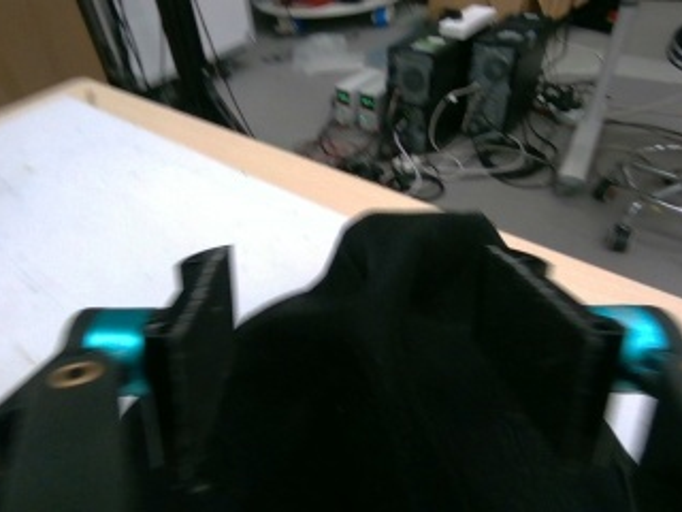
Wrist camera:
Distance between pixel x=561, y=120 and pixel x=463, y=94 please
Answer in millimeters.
about 457 millimeters

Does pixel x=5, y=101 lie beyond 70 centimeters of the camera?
yep

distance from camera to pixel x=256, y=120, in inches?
about 79.1 inches

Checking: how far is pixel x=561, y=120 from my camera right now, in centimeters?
about 178.5 centimeters

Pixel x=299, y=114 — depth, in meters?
about 2.019 meters

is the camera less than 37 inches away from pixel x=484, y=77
nope

